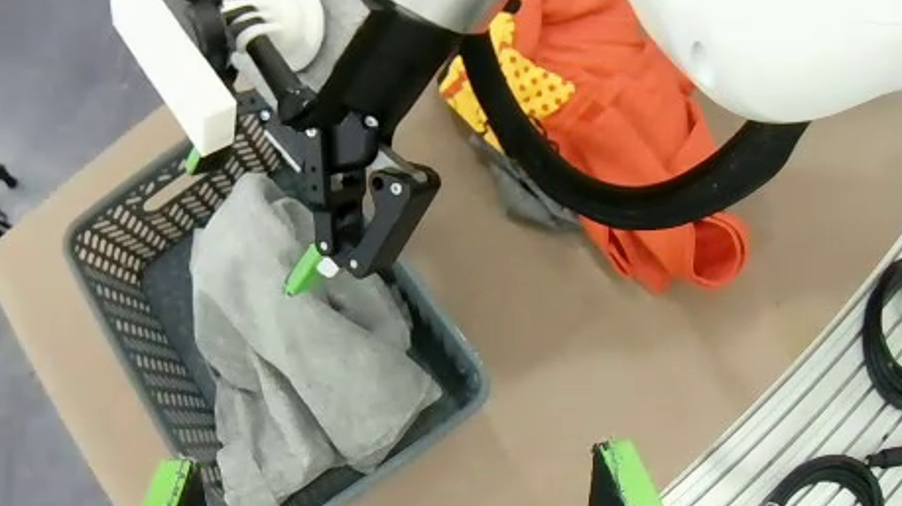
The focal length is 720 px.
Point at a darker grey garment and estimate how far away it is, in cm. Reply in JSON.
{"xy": [322, 388], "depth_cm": 53.5}
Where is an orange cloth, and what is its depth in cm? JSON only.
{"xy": [629, 126], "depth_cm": 55.1}
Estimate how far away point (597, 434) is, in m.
0.58
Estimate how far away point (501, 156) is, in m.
0.63
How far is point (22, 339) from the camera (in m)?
0.68
